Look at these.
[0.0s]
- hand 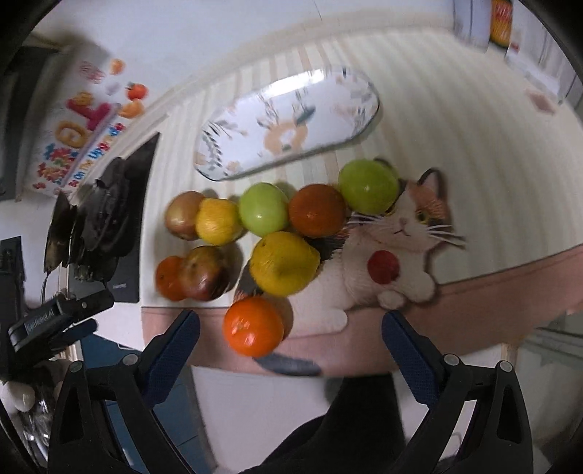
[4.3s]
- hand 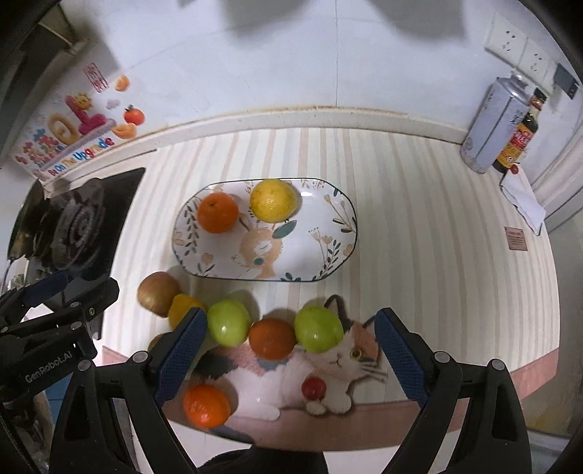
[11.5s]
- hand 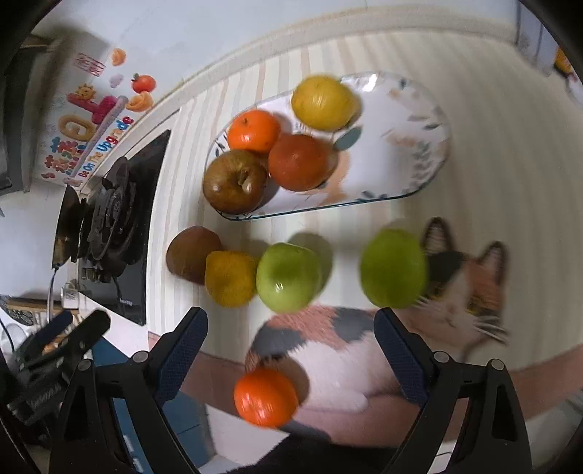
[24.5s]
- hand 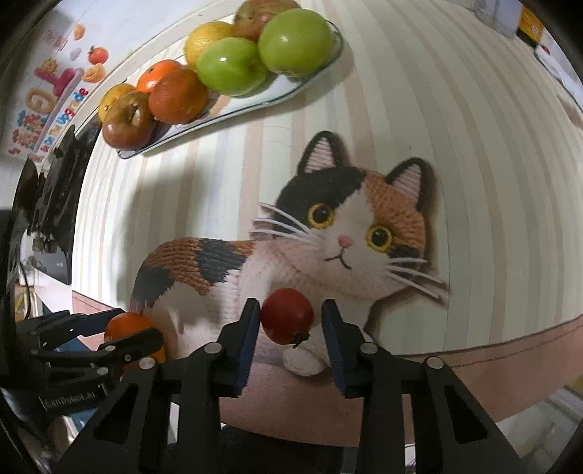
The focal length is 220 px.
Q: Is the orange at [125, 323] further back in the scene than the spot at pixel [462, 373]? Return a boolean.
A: true
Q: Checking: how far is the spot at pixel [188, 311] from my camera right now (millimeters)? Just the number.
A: 161
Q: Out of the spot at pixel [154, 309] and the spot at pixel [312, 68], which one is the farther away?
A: spot at pixel [154, 309]
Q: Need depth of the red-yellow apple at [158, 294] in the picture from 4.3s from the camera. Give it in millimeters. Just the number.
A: 263
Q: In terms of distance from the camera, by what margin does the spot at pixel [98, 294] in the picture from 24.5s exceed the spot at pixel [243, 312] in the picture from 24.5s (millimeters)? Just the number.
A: 104
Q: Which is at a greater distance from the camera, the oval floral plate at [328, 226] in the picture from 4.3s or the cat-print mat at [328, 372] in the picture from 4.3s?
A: oval floral plate
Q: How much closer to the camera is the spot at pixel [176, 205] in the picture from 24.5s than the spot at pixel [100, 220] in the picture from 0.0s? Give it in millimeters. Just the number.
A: 258
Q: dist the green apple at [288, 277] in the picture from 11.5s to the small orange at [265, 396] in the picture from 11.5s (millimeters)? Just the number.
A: 109
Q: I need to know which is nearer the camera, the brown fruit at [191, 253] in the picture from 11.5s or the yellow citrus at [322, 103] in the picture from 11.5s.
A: yellow citrus
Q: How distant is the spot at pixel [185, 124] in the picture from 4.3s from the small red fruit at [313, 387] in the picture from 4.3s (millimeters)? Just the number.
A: 538
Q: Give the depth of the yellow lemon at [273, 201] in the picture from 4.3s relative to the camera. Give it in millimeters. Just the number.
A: 282
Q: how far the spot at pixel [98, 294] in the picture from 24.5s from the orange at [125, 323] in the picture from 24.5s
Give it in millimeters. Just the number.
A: 138
